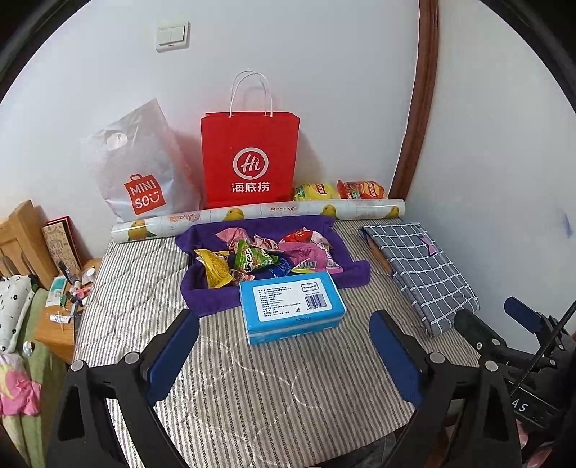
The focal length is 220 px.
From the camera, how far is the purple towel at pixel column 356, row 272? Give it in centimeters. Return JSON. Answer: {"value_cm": 42.8}
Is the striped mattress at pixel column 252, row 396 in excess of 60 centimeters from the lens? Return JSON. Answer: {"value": false}
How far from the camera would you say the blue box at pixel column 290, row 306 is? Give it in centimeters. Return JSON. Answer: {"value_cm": 32.6}
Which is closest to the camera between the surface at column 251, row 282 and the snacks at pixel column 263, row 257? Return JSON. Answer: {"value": "surface at column 251, row 282"}
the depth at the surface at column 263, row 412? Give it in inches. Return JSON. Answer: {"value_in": 9.8}
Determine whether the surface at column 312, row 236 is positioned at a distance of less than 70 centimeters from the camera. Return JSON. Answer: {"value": true}
